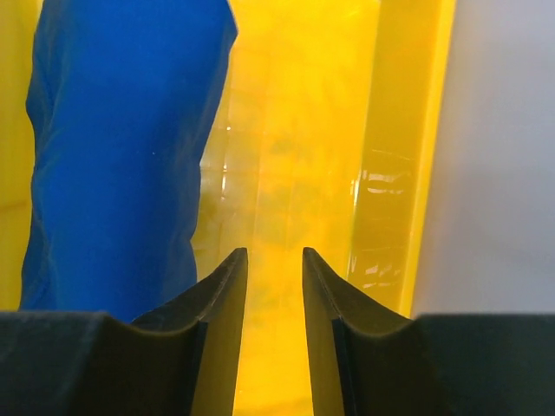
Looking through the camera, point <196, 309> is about 8.0 cm away.
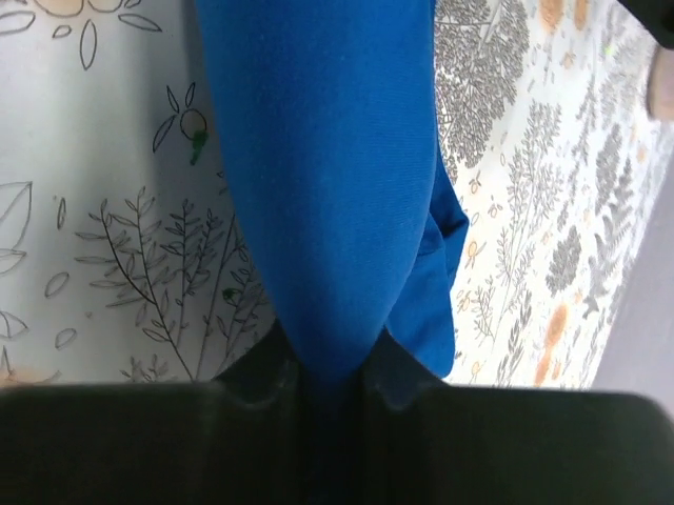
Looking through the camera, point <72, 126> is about 10.1 cm away.
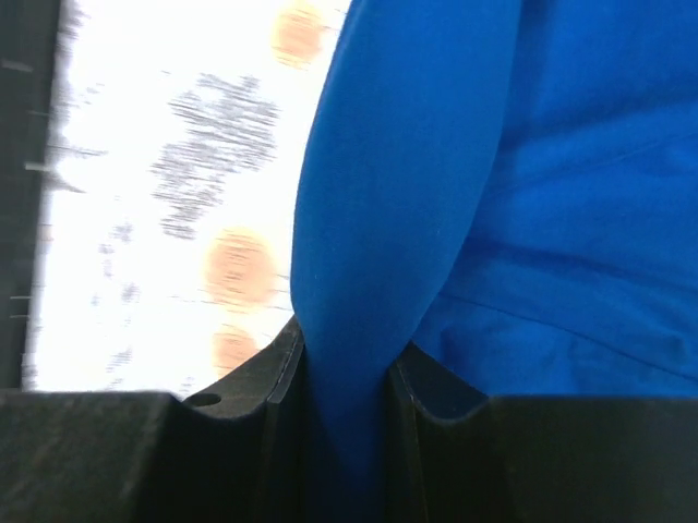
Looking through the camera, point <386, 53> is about 10.4 cm away.
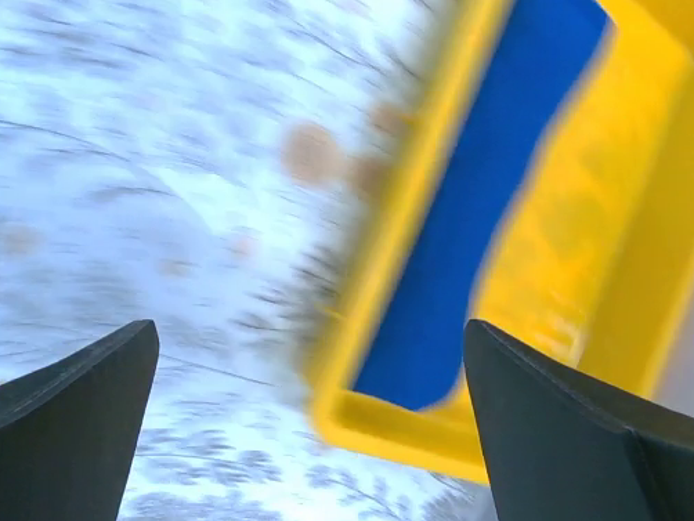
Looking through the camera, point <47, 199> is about 26.6 cm away.
